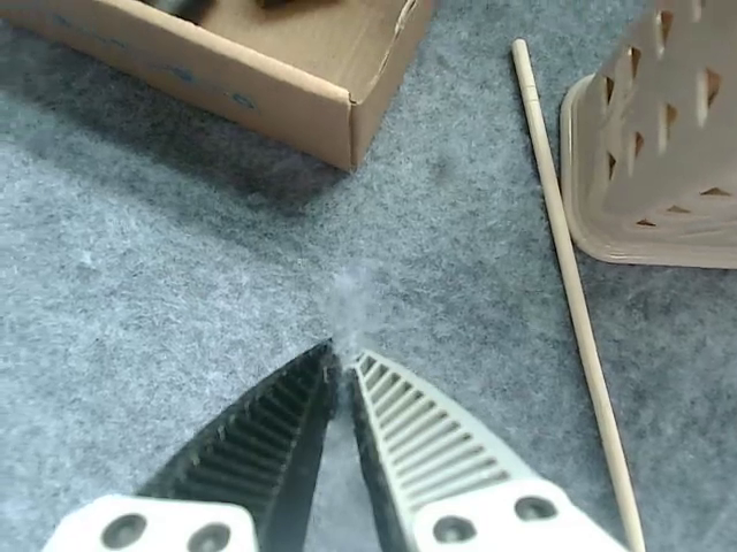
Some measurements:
closest between the point at (x=440, y=478) and the point at (x=514, y=444) - the point at (x=440, y=478)
the point at (x=495, y=167) observed depth - 0.193 m
depth of the point at (x=160, y=235) - 0.187 m
depth at the point at (x=413, y=84) - 0.199 m
direct distance the point at (x=495, y=167)–the point at (x=440, y=478) - 0.134 m
the point at (x=583, y=395) range from camera - 0.179 m
est. distance the point at (x=583, y=395) to the point at (x=514, y=444) - 0.030 m
